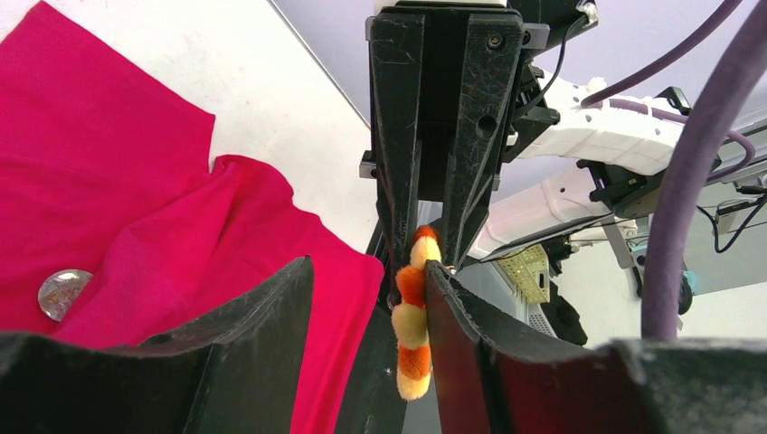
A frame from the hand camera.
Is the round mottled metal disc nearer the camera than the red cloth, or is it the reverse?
the round mottled metal disc
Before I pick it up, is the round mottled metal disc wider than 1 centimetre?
yes
